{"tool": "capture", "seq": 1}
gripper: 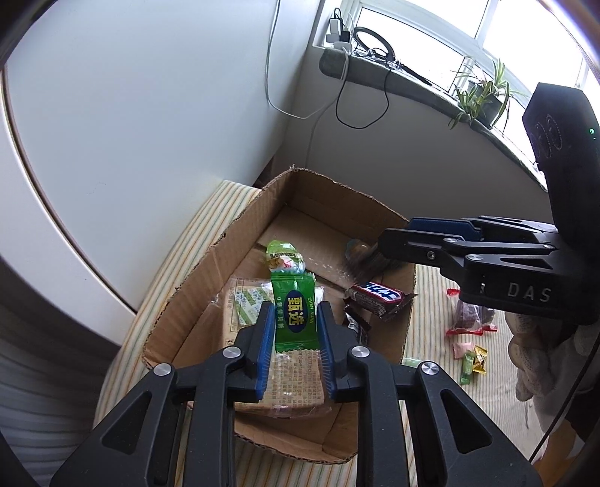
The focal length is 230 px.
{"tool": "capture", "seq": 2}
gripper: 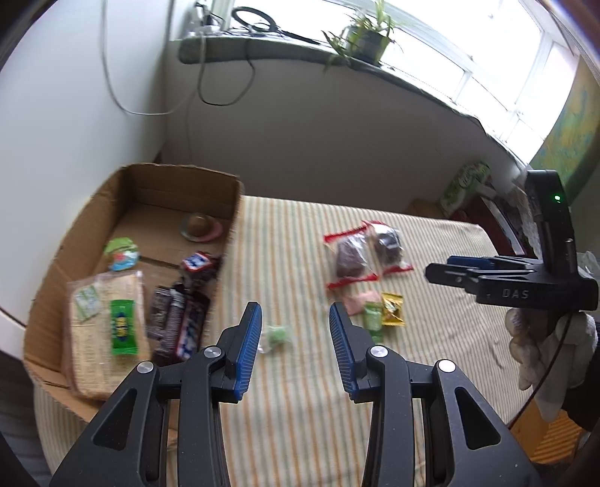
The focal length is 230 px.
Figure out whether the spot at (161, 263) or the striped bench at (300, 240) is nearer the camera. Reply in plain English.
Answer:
From the camera's viewpoint, the closer of the striped bench at (300, 240) and the spot at (161, 263) is the spot at (161, 263).
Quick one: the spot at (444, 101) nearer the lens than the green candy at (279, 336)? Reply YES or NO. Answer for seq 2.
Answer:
NO.
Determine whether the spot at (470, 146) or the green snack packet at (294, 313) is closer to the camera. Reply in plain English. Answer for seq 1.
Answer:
The nearer to the camera, of the spot at (470, 146) and the green snack packet at (294, 313), is the green snack packet at (294, 313).
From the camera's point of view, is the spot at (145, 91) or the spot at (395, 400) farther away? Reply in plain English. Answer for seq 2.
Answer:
Of the spot at (395, 400) and the spot at (145, 91), the more distant from the viewpoint is the spot at (145, 91).
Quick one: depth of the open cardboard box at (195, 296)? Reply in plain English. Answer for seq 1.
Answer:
The scene depth at the open cardboard box at (195, 296) is 17.2cm.
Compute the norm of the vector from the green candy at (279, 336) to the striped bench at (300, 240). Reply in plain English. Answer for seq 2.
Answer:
distance from the green candy at (279, 336) to the striped bench at (300, 240) is roughly 12.4cm
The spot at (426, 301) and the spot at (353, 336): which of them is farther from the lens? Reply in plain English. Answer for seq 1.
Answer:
As for the spot at (426, 301) and the spot at (353, 336), the farther away is the spot at (426, 301).
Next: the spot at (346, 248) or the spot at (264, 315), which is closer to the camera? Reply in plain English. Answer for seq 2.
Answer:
Depth-wise, of the spot at (346, 248) and the spot at (264, 315), the nearer is the spot at (264, 315).
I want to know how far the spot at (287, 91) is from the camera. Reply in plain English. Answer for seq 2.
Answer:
The range from the camera to the spot at (287, 91) is 49.8cm.
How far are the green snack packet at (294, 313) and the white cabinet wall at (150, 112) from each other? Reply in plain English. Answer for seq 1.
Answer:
The distance separating the green snack packet at (294, 313) and the white cabinet wall at (150, 112) is roughly 17.7cm.
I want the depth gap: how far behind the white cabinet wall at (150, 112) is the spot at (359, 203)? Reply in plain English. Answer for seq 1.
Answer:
Measured from the camera, the spot at (359, 203) sits behind the white cabinet wall at (150, 112) by 13.7cm.
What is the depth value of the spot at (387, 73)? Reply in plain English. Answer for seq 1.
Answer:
The estimated depth of the spot at (387, 73) from the camera is 41.5cm.
